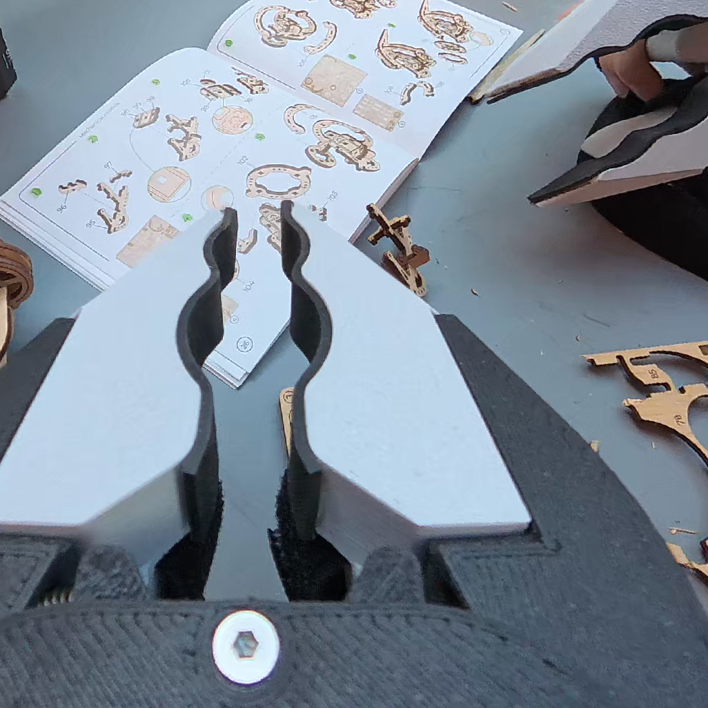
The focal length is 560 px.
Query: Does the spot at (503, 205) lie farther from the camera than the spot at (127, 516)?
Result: Yes.
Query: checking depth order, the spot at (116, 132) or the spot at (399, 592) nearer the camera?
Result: The spot at (399, 592).
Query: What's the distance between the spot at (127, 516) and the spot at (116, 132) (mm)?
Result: 230 millimetres.
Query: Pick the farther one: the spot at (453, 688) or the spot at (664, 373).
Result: The spot at (664, 373).
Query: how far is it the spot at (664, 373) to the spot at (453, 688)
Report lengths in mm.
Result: 221 millimetres.
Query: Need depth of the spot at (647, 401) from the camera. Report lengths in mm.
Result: 239 millimetres.
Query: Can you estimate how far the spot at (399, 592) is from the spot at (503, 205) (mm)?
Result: 246 millimetres.
